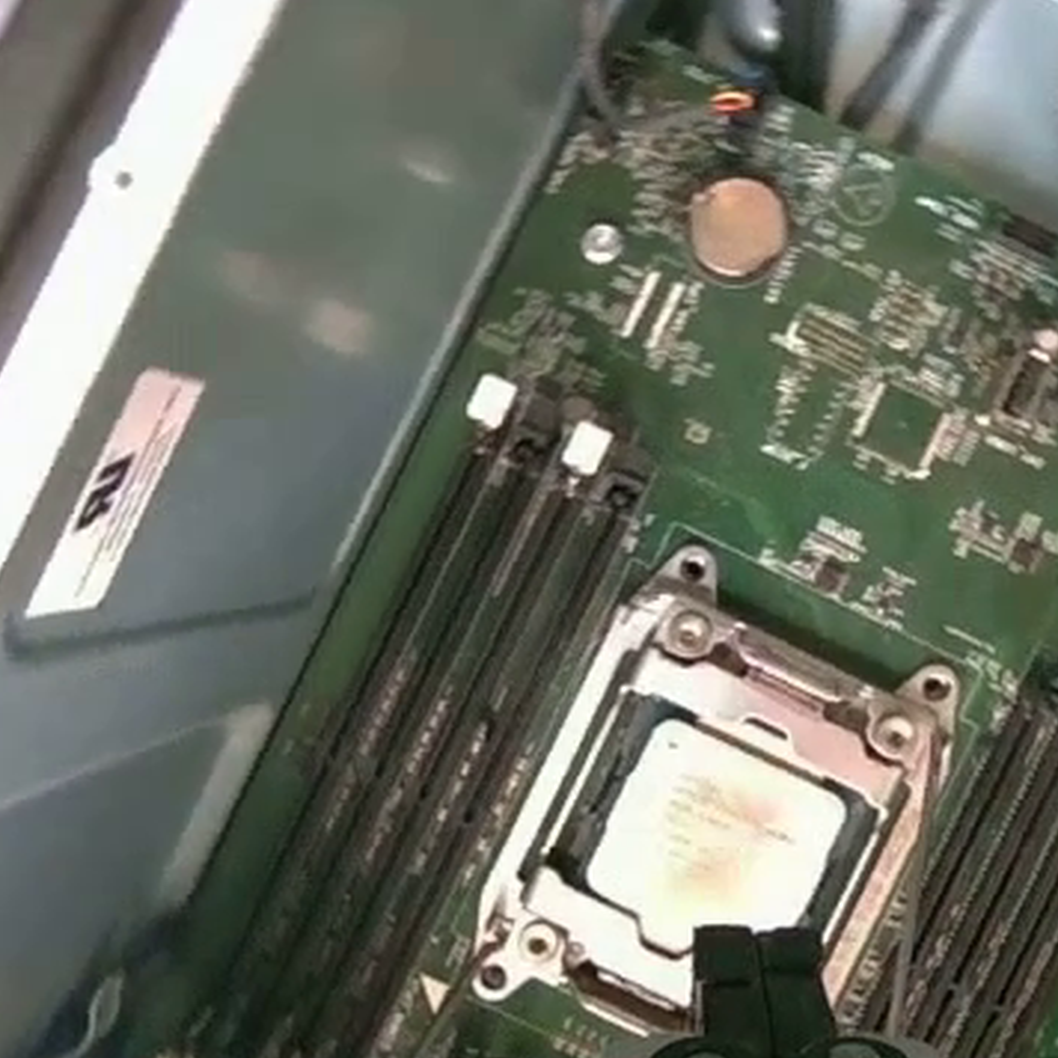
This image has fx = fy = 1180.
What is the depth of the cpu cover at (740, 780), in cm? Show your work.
Physical span ≈ 8.3 cm
Opposite edges: (627, 1022), (803, 648)
Span in the image = √((803 - 627)² + (1022 - 648)²) = 413 px
Depth = focal length × physical span / span in the image = 1180 × 8.3 / 413 = 23.7 cm
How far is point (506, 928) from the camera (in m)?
0.240
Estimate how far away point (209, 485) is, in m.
0.158
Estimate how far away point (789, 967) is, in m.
0.133
